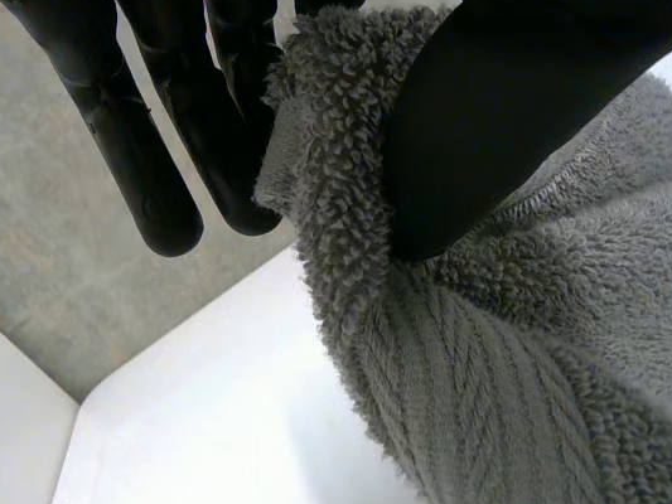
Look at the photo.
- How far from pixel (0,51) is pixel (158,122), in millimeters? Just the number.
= 197
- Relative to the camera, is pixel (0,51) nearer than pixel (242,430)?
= nope
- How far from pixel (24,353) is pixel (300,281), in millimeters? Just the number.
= 410
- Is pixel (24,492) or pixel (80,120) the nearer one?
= pixel (24,492)
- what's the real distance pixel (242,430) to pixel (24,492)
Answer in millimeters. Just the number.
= 268
